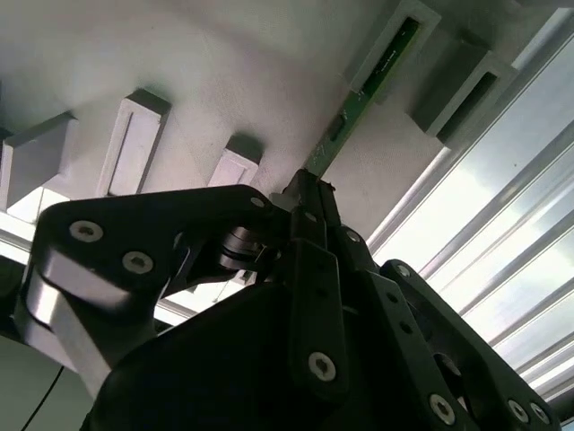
[INFO] depth of the point at [470, 86] (inches): 5.1
[INFO] the point at [126, 226] distance from the point at [470, 86] (inches): 5.0
[INFO] farthest of the point at [423, 361] and the point at [252, 106]: point at [252, 106]
[INFO] the point at [252, 106] distance from the point at [181, 100] (inches): 1.3
